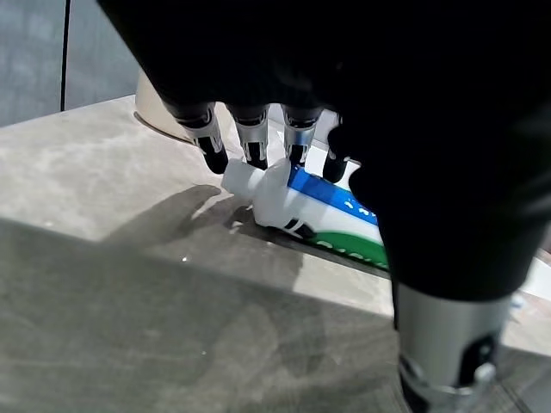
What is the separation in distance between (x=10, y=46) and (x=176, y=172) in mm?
566

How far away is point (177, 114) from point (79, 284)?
0.077 metres

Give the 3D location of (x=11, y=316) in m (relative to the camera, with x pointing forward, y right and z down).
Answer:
(0.107, -0.108, 0.037)

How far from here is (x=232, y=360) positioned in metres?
0.137

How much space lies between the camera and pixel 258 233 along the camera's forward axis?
154mm

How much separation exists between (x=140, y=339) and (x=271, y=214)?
0.087 meters

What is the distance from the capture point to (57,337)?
0.376 feet

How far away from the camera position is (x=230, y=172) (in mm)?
158

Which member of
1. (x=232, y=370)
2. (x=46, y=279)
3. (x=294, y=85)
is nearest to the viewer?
(x=294, y=85)

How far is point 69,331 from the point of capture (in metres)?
0.114

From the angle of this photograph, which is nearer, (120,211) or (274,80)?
(274,80)

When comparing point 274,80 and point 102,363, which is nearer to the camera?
point 274,80

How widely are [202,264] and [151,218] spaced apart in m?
0.036

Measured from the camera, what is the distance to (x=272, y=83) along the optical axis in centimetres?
7.0

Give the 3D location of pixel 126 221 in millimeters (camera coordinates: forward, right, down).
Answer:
(116, -66, 0)

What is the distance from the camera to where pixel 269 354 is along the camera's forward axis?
0.139m

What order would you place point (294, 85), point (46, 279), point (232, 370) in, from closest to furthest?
point (294, 85) < point (46, 279) < point (232, 370)

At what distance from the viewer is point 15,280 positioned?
0.329 feet

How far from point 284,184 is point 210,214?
0.147ft

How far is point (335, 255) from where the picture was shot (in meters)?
0.176

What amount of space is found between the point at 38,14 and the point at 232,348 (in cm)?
64.5

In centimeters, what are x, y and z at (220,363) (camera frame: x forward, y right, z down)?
(13.6, -3.1, 7.1)
